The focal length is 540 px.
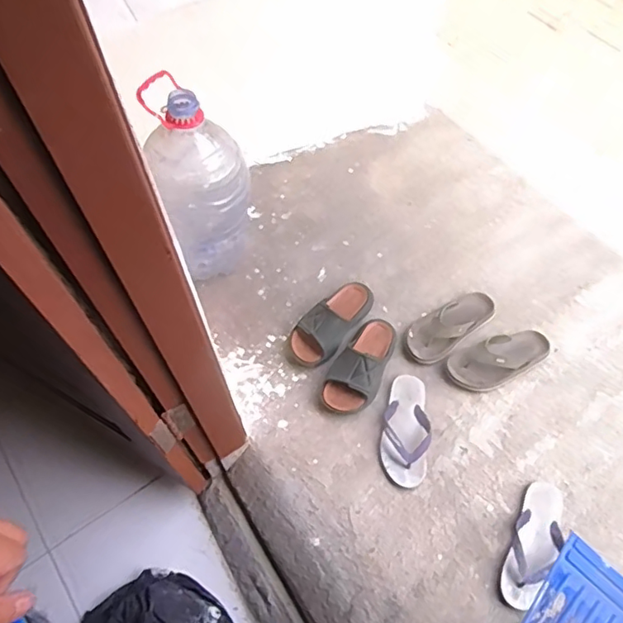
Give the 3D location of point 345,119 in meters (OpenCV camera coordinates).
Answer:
(0.104, -0.574, 1.618)

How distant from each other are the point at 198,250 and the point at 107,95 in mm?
835

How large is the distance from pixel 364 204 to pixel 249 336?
0.499 metres

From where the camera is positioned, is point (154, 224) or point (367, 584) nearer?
point (154, 224)

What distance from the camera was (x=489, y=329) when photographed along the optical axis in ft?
4.206

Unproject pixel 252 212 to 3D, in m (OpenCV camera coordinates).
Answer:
(-0.156, -0.262, 1.440)

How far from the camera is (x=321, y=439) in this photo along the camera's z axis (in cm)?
111.7

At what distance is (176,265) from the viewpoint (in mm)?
601

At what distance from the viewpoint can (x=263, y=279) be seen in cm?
134.4

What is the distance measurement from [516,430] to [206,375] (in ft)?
2.285

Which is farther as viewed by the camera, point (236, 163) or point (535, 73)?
point (535, 73)

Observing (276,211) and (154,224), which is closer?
(154,224)

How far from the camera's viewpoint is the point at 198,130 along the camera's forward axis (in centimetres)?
106.4

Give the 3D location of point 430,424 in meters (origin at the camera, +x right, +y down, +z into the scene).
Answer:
(0.253, 0.238, 1.123)

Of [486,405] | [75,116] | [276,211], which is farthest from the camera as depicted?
[276,211]

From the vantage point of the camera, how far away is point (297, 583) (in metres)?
1.023

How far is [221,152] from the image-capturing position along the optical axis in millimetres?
1103

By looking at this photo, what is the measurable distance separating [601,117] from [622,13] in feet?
2.056

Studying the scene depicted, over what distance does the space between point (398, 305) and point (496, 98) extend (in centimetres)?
83.6

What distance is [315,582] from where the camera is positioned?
1010 mm

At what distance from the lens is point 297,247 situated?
4.574 feet

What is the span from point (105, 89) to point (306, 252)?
3.142 ft

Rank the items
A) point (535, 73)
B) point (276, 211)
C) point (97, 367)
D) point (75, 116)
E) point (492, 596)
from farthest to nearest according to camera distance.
point (535, 73) > point (276, 211) > point (492, 596) > point (97, 367) > point (75, 116)
